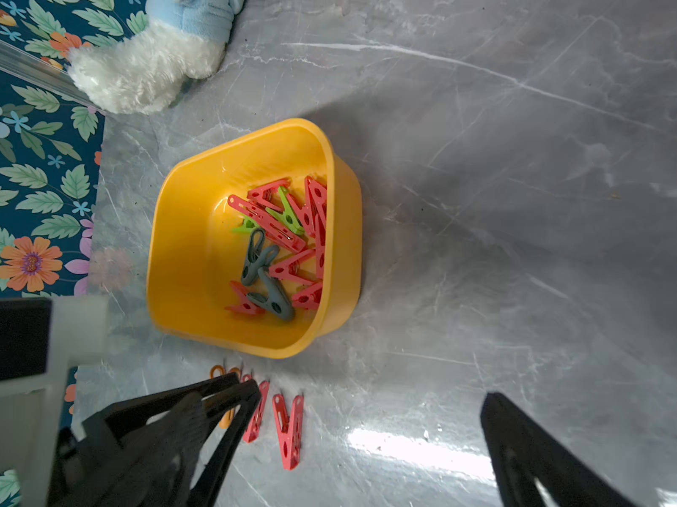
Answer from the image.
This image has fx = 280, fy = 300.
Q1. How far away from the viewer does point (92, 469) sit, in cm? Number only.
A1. 14.3

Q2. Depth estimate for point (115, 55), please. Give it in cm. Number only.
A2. 30.9

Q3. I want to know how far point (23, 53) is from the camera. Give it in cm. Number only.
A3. 54.1

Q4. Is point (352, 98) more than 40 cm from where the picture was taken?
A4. no

